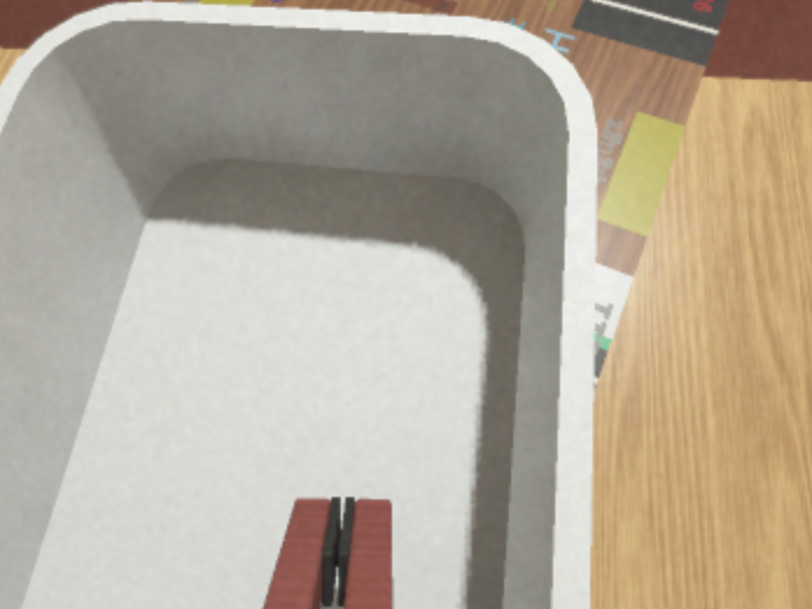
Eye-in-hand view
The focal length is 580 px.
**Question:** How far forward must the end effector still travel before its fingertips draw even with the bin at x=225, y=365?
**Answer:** 7.4 centimeters

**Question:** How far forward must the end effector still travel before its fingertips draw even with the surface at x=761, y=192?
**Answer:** 9.3 centimeters

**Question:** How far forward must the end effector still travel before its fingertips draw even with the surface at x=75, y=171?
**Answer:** 6.0 centimeters

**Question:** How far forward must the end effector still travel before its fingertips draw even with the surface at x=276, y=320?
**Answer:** 8.0 centimeters

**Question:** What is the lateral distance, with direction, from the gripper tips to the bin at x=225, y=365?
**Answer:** left 4.9 centimeters

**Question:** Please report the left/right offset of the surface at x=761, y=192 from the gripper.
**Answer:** right 15.6 centimeters

